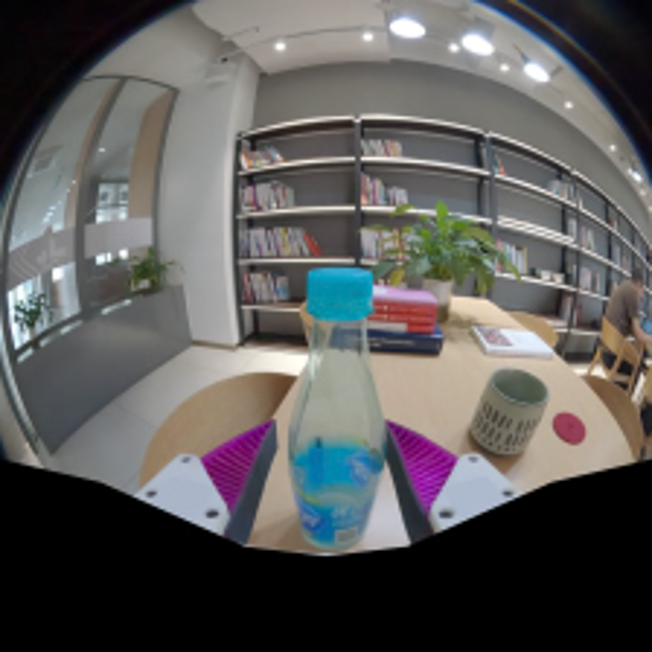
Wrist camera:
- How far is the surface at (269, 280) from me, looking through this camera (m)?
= 2.237
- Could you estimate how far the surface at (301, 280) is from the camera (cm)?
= 233.2
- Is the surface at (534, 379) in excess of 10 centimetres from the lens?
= Yes
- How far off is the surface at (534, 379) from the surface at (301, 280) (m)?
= 2.197
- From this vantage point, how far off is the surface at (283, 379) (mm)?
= 526
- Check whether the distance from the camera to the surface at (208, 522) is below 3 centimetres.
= No
